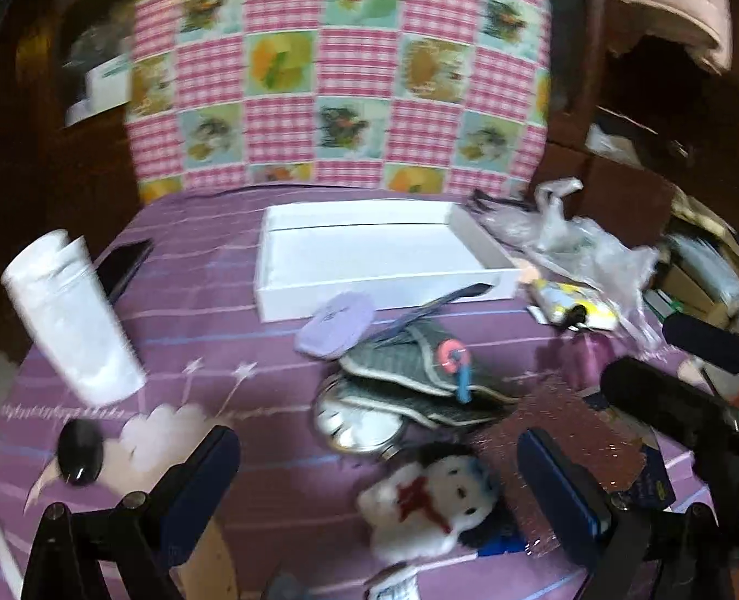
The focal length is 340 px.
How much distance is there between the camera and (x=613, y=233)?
680 millimetres

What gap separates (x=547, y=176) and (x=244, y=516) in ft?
2.43

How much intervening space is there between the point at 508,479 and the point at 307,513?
122 millimetres

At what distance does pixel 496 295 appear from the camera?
0.35 m

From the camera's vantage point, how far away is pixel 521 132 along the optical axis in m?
0.53

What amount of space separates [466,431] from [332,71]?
1.760 ft

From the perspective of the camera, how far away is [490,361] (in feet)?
0.92

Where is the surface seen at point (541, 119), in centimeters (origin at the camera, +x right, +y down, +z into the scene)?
(31.7, -35.0, 50.5)

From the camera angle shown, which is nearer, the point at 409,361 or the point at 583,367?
the point at 409,361

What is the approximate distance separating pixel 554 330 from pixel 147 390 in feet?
1.31

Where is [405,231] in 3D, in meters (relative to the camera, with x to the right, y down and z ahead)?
(0.051, -0.099, 0.470)

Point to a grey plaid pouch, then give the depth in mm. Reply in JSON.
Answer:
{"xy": [414, 370], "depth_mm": 196}

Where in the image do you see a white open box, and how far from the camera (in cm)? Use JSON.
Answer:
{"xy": [370, 263], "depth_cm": 39.5}

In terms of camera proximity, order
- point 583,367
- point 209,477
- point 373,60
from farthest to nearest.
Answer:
1. point 373,60
2. point 583,367
3. point 209,477

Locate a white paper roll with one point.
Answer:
(72,321)

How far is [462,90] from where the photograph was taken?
476mm

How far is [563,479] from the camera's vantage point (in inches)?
2.74

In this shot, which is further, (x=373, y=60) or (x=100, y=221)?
(x=100, y=221)

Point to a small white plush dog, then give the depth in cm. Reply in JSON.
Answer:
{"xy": [427, 504], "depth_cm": 14.7}

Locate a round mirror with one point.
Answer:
(359,422)

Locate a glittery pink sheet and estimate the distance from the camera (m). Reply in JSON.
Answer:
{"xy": [572, 435], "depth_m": 0.158}

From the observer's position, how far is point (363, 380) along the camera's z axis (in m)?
0.19

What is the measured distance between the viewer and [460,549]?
0.15m
